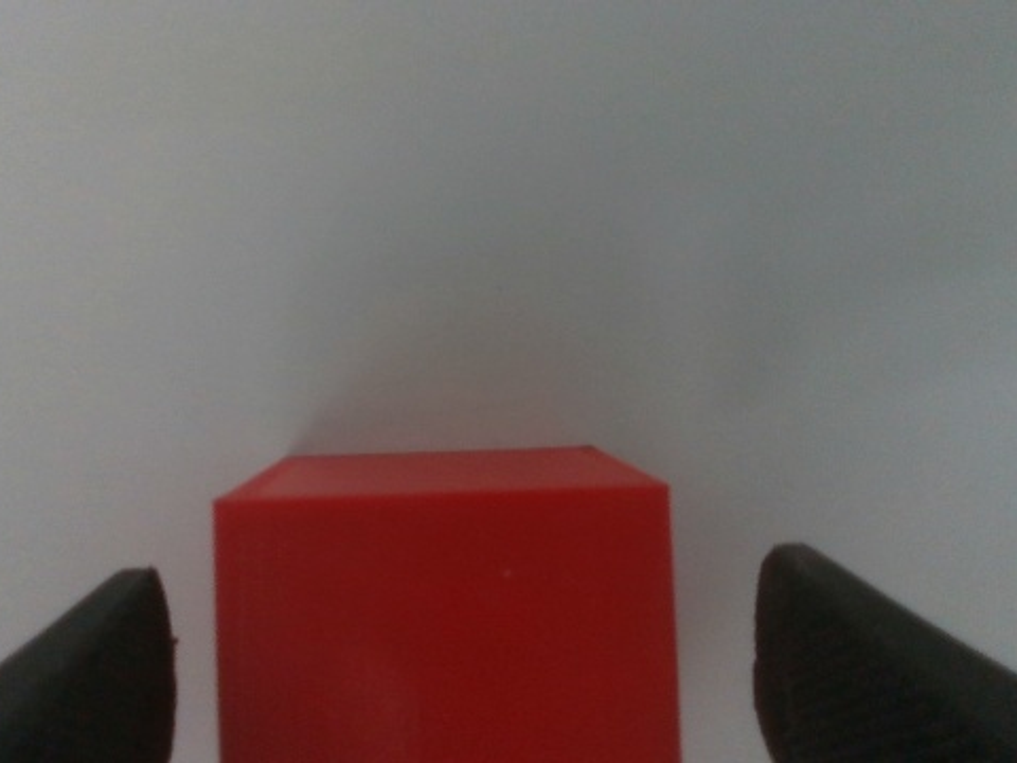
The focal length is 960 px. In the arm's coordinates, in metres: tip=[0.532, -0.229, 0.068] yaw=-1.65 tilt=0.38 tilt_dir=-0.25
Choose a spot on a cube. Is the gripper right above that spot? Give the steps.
Cube: at (443, 605)
Spot straight below the gripper: (470, 621)
Gap right in the picture ≈ -0.003 m
Gap up in the picture ≈ 0.002 m
Picture right, in the arm's axes = (cos(yaw), sin(yaw)) = (cos(-1.65), sin(-1.65)) = (-0.079, -0.997)
Picture up, in the arm's axes = (-sin(yaw), cos(yaw)) = (0.997, -0.079)
Move = gap right × picture right + gap up × picture up = -0.003 × (-0.079, -0.997) + 0.002 × (0.997, -0.079) = (0.002, 0.003) m
Goal = tip + move = (0.532, -0.229) + (0.002, 0.003) = (0.534, -0.226) m
Distance to move = √(0.002² + 0.003²) = 0.004 m
Lined up (within 0.02 m)? 0.004 < 0.02, so yes
